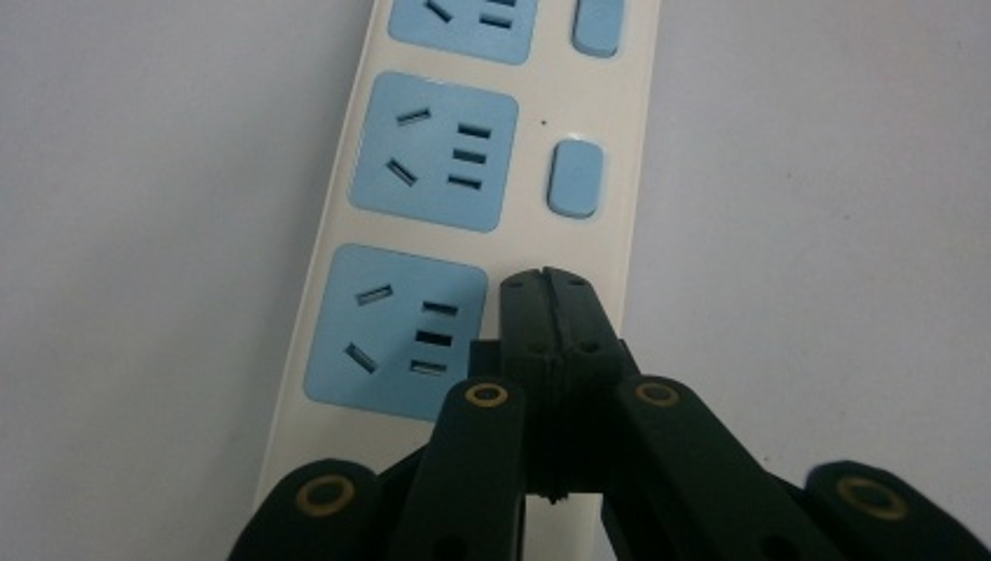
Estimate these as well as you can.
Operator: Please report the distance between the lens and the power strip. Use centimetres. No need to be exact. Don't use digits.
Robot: twelve centimetres
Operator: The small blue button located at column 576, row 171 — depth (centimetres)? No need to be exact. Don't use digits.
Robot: twelve centimetres
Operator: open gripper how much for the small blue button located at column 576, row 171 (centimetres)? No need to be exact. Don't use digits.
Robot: one centimetre
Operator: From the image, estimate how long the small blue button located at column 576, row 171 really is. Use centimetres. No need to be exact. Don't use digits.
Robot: two centimetres
